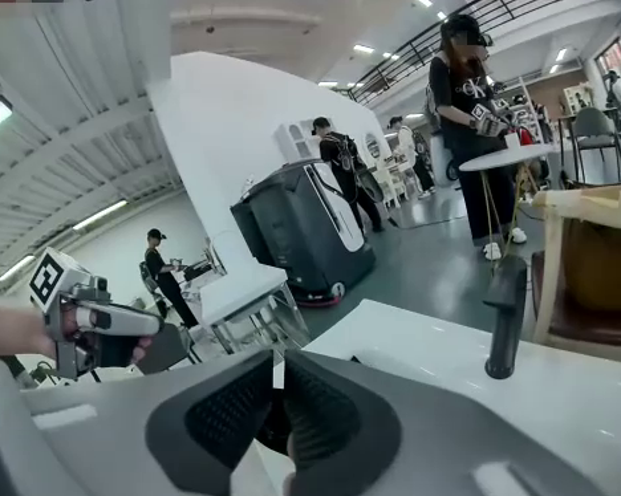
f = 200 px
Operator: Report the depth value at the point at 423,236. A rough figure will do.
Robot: The camera is 1.99 m from the point at 423,236.
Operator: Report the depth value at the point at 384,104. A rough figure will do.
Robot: The camera is 5.08 m from the point at 384,104.
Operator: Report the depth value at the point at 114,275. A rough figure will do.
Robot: The camera is 3.19 m from the point at 114,275.
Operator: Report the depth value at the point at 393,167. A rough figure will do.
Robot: The camera is 3.50 m from the point at 393,167.
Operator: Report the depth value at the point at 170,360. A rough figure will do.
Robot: The camera is 1.13 m from the point at 170,360.
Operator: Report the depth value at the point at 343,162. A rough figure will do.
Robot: The camera is 2.21 m from the point at 343,162.
